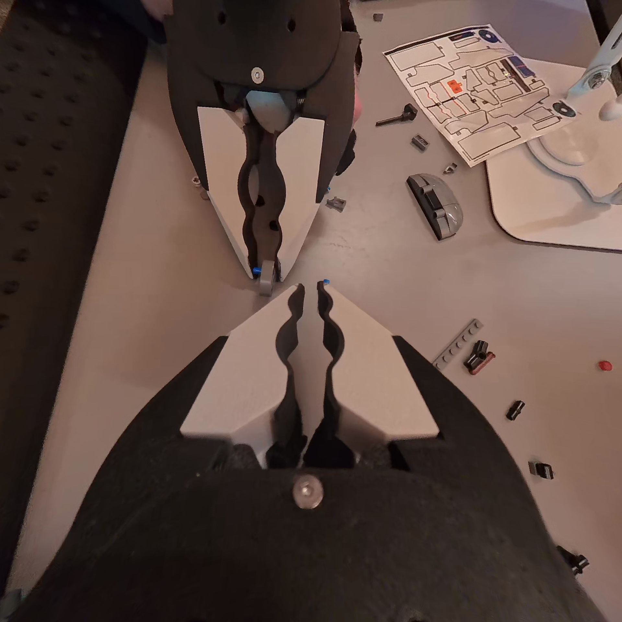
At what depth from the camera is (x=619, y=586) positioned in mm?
175

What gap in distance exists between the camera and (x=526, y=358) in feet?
0.685

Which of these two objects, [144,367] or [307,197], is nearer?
[307,197]

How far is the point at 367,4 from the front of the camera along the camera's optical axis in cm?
29.0

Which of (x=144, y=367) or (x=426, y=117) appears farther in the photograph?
(x=426, y=117)

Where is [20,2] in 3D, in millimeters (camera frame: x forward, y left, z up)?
(212, 236, 250)

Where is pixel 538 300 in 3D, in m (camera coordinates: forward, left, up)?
(0.223, -0.194, 0.009)

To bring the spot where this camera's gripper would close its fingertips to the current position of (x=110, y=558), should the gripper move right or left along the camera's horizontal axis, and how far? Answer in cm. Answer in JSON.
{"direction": "left", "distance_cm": 3.2}

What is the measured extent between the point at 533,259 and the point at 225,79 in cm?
27.0

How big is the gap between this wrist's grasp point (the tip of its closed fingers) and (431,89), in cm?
27.2

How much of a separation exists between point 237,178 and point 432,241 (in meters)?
0.167

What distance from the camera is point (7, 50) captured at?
20.0 centimetres

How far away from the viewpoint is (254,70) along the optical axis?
12.3 cm

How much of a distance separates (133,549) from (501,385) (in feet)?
0.781

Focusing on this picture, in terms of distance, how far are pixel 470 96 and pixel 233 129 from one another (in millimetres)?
272

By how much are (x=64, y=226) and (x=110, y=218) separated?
30mm

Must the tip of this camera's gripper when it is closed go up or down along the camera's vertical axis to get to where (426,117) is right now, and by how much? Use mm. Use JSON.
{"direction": "up", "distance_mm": 178}

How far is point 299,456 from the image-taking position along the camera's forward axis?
17.4 centimetres

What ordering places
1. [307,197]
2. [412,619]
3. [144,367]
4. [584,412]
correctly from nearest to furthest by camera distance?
[412,619]
[307,197]
[144,367]
[584,412]

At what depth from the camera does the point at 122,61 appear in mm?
221

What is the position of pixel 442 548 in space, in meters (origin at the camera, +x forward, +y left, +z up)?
(0.043, -0.021, -0.039)

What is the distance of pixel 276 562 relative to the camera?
4.1cm

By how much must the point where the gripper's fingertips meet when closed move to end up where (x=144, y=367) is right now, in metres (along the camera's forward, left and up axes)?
(0.025, 0.114, -0.053)

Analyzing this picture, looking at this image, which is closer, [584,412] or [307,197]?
[307,197]

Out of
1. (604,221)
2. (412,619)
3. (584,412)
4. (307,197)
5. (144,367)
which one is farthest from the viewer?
(604,221)

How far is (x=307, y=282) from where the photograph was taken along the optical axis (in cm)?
20.6

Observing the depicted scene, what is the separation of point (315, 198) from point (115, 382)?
176 millimetres
